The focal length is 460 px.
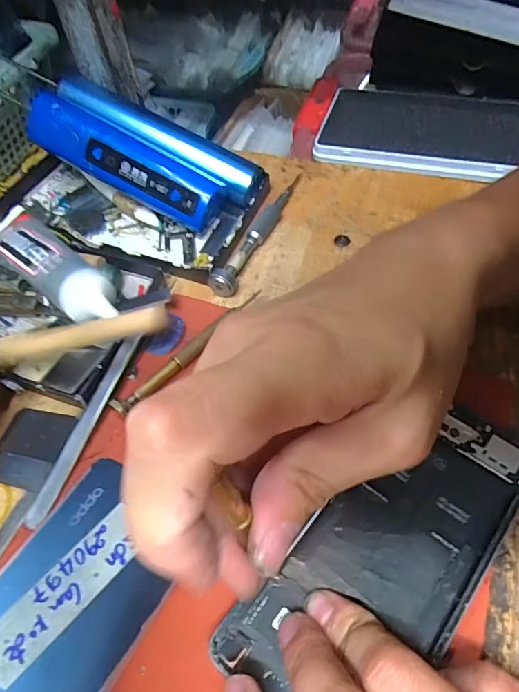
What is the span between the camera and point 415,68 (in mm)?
413

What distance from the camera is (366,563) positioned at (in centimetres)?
19.4

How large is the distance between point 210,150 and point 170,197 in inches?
2.05

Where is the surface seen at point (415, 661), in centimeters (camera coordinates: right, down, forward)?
(4.9, 10.0, 14.6)

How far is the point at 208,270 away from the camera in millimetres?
289

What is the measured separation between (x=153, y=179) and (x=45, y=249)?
8.0 cm

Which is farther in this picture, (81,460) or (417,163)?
(417,163)

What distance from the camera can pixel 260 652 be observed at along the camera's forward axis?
180mm

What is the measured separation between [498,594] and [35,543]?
203 mm

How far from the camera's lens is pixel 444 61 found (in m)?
0.401

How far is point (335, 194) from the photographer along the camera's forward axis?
0.342 meters

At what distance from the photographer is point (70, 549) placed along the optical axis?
205mm

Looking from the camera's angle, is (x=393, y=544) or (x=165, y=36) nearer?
(x=393, y=544)

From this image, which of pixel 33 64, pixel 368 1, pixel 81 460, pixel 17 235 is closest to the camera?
pixel 81 460

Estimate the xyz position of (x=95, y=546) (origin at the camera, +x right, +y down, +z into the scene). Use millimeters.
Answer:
(-73, 89, 206)

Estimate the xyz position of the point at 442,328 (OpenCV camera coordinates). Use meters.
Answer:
(0.057, -0.006, 0.146)

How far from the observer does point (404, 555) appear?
0.640 feet

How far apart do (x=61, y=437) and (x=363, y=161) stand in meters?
0.318

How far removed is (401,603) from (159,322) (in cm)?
16.2

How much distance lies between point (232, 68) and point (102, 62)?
35.3cm

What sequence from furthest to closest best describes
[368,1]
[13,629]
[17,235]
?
[368,1] > [17,235] > [13,629]

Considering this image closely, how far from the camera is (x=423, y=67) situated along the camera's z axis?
41.1 cm
